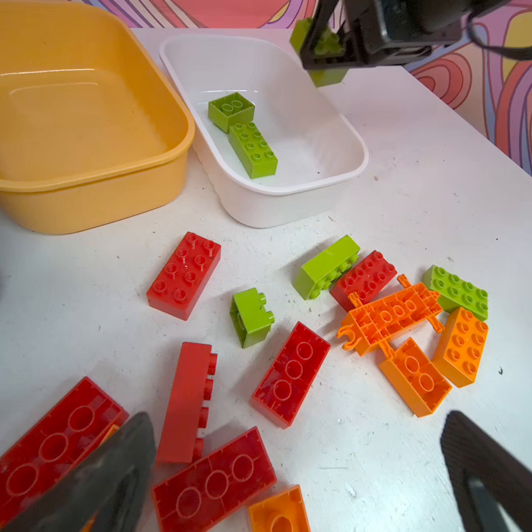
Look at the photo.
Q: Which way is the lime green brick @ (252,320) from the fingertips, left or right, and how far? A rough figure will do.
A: 3 centimeters to the left.
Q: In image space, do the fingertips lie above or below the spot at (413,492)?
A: Above.
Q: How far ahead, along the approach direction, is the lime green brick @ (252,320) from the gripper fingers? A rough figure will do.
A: Roughly 12 centimeters.
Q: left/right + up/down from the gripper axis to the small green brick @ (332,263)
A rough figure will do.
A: 3 centimeters to the right, 3 centimeters down.
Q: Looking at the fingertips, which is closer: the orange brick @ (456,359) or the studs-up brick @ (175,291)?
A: The studs-up brick.
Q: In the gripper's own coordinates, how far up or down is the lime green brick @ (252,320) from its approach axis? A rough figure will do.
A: 5 centimeters down.
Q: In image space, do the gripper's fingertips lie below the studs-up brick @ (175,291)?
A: Yes.
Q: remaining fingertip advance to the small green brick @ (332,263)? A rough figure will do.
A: Roughly 18 centimeters.
